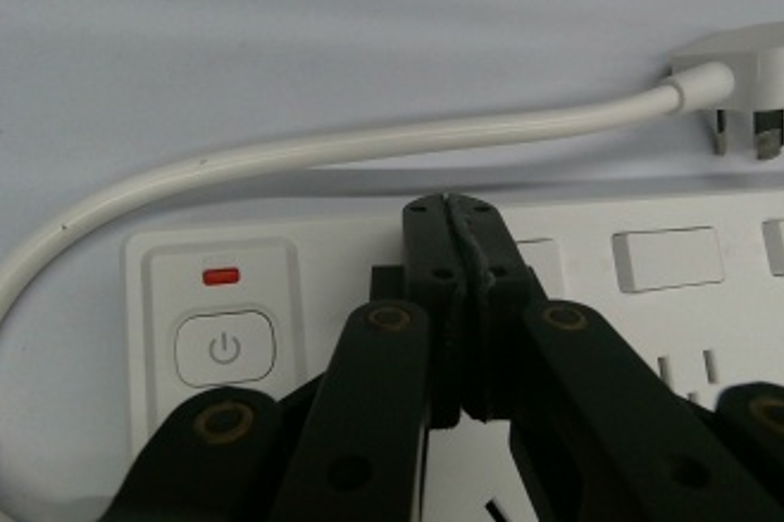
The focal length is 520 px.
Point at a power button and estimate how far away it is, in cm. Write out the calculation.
Position in the image: (225, 349)
Edge pixels: (177, 352), (272, 344)
Apparent size = √((272 - 177)² + (352 - 344)²) = 95 px
Actual size ≈ 1.7 cm
Depth = focal length · actual size / apparent size = 520 · 1.7 / 95 = 9.3 cm
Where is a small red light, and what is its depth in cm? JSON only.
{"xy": [218, 277], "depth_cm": 10.0}
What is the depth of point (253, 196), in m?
0.130
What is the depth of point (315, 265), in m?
0.106
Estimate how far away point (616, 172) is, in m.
0.153
